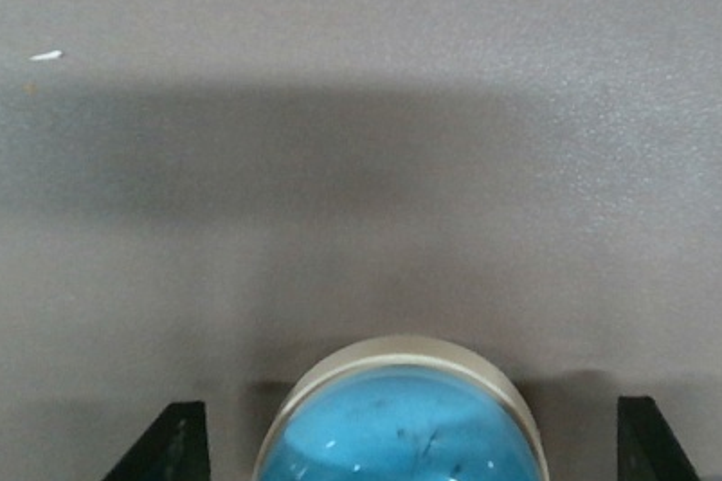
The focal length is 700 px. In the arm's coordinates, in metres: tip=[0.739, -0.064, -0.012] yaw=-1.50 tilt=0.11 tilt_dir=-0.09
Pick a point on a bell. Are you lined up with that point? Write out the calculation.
Bell: at (397, 472)
Where the gripper would land: (411, 411)
Gap right in the picture ≈ -0.001 m
Gap up in the picture ≈ 0.004 m
Picture right, in the arm's axes = (cos(yaw), sin(yaw)) = (cos(-1.50), sin(-1.50)) = (0.071, -0.997)
Picture up, in the arm's axes = (-sin(yaw), cos(yaw)) = (0.997, 0.071)
Move = gap right × picture right + gap up × picture up = -0.001 × (0.071, -0.997) + 0.004 × (0.997, 0.071) = (0.004, 0.001) m
New position = tip + move = (0.739, -0.064) + (0.004, 0.001) = (0.743, -0.063) m
Length of the move = √(0.004² + 0.001²) = 0.004 m
Lined up (within 0.02 m)? 0.004 < 0.02, so yes
